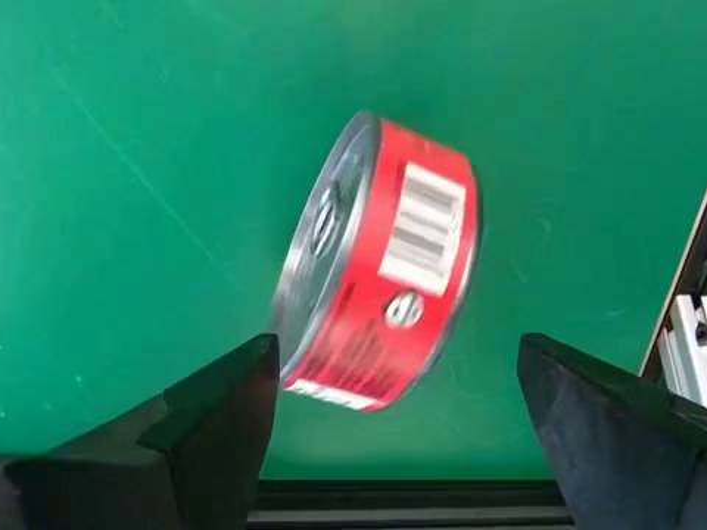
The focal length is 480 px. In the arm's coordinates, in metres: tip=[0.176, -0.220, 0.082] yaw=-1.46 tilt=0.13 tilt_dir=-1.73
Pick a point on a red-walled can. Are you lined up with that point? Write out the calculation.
Red-walled can: at (383, 280)
Spot straight below the gripper: (400, 348)
Gap right in the image: about -0.004 m
Gap up in the image: about 0.018 m
Image right, in the arm's axes = (cos(yaw), sin(yaw)) = (cos(-1.46), sin(-1.46)) = (0.111, -0.994)
Image up, in the arm's axes = (-sin(yaw), cos(yaw)) = (0.994, 0.111)
Move = gap right * image right + gap up * image up = -0.004 * (0.111, -0.994) + 0.018 * (0.994, 0.111) = (0.017, 0.006) m
New position = tip + move = (0.176, -0.220) + (0.017, 0.006) = (0.193, -0.214) m
Distance to move = sqrt(0.017^2 + 0.006^2) = 0.018 m
Lined up (within 0.02 m)? 0.018 < 0.02, so yes
